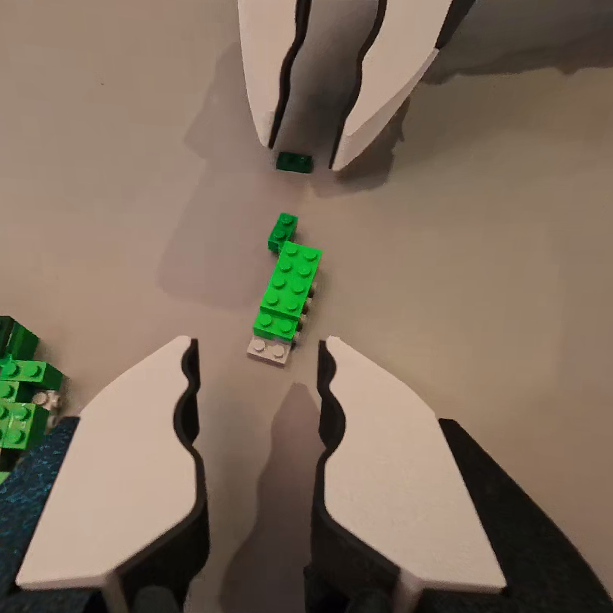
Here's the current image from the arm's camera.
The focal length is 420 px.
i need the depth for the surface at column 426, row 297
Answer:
18.7cm.
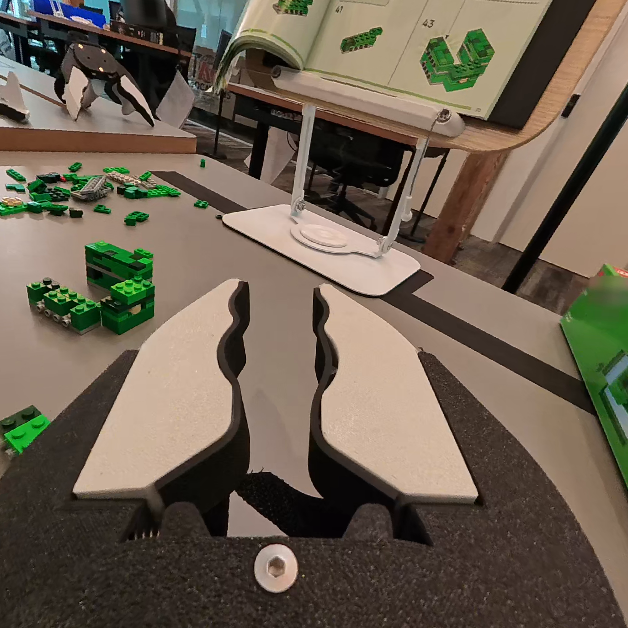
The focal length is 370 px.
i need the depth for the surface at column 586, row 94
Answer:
294.9cm.
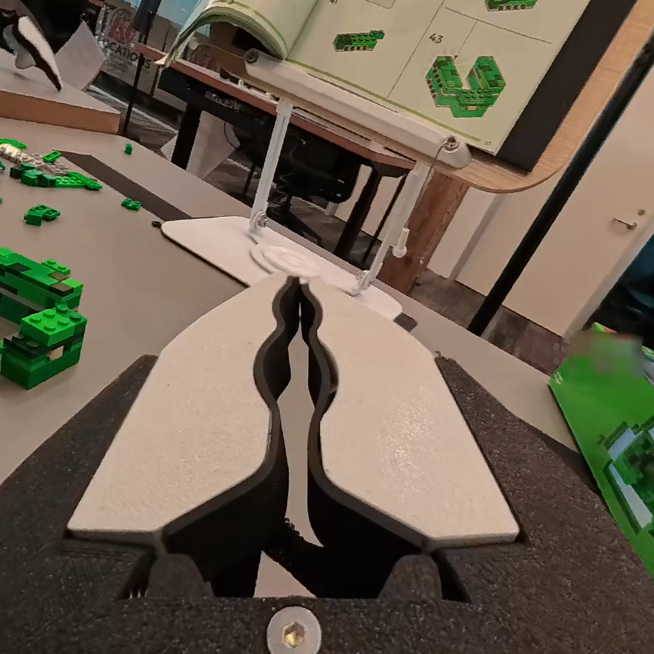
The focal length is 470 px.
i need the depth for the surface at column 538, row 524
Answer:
6.8cm.
